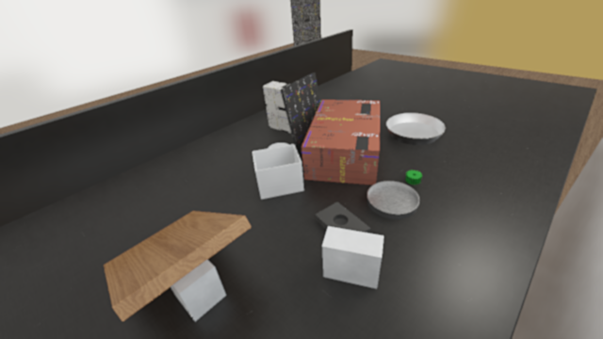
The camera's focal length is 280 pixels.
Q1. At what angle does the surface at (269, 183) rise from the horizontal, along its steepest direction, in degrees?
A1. ~90°

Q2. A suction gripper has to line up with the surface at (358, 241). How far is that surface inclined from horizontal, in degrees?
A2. ~0°

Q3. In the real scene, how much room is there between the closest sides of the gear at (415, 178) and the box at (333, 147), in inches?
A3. ~2.3 in

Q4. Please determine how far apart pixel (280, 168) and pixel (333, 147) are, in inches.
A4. ~4.4 in

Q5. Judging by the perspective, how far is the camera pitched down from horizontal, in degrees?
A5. ~35°

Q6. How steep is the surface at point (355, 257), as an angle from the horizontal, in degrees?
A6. ~89°

